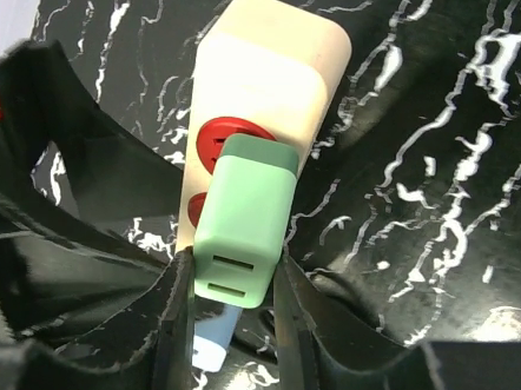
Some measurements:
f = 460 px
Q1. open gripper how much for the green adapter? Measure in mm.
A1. 25 millimetres.

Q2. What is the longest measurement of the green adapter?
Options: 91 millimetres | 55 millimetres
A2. 55 millimetres

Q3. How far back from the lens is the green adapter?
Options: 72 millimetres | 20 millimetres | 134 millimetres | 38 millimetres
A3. 134 millimetres

